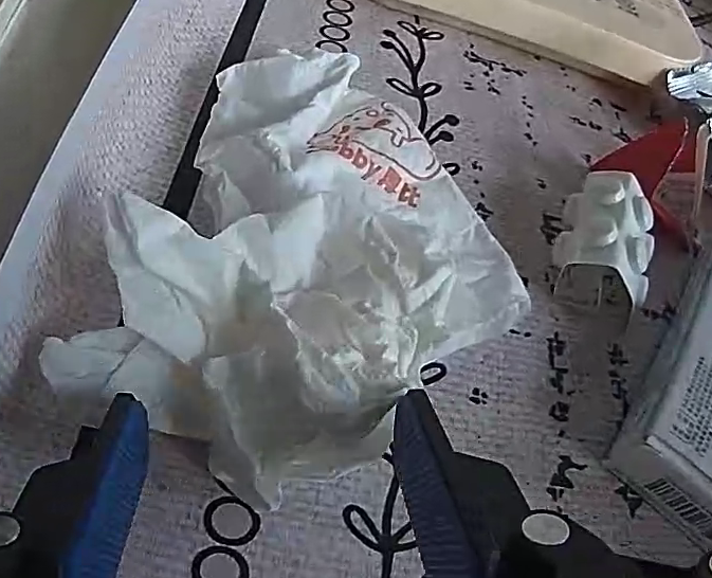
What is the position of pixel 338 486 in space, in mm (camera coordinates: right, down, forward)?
(-3, 43, 136)

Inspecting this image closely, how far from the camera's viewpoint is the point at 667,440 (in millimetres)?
137

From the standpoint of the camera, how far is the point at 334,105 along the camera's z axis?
17.7 centimetres

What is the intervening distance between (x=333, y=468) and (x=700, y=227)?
171 mm

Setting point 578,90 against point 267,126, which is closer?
point 267,126

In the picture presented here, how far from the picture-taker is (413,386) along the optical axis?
13.6cm

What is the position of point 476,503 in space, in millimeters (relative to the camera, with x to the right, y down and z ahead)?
(17, 29, 86)

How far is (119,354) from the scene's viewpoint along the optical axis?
12.1cm

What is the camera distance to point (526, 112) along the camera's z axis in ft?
0.749

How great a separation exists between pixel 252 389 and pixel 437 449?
42mm

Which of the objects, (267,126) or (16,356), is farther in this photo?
(267,126)

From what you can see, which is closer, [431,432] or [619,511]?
[431,432]

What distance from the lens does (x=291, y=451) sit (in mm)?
125

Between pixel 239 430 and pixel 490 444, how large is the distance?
6.3 centimetres

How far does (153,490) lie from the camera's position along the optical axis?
0.410 ft

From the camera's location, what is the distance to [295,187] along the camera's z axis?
155mm

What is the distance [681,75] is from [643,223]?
0.097 m

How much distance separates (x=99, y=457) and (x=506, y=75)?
0.207 metres

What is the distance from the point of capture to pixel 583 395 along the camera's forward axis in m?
0.166

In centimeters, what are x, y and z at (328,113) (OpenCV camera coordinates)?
(-0.7, -4.8, 17.5)

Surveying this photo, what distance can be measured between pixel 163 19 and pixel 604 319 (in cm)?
15.4

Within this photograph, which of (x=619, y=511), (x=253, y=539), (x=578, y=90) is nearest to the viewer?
(x=253, y=539)

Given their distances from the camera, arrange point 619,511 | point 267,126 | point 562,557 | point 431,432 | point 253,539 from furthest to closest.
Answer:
1. point 267,126
2. point 619,511
3. point 253,539
4. point 431,432
5. point 562,557
